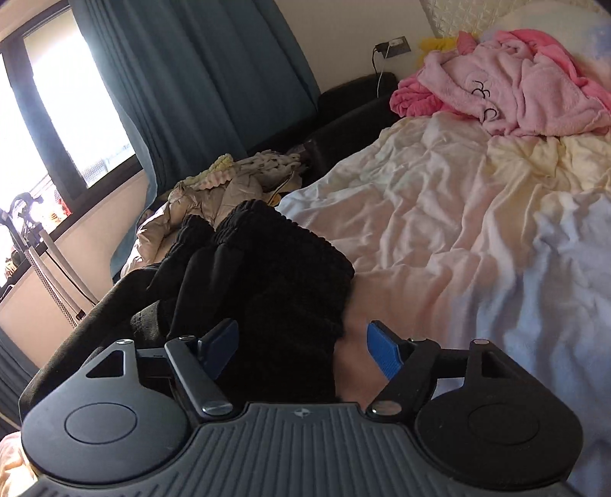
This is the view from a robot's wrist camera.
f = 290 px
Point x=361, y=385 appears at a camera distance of 18 cm.
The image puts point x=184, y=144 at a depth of 127 cm.
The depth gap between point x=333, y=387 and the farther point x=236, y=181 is 79 cm.
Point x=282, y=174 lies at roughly 113 cm from the camera.
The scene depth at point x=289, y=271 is 23 cm.
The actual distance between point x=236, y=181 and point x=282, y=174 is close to 23 cm.
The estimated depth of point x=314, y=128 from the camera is 166 cm.
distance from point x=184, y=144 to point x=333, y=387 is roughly 138 cm
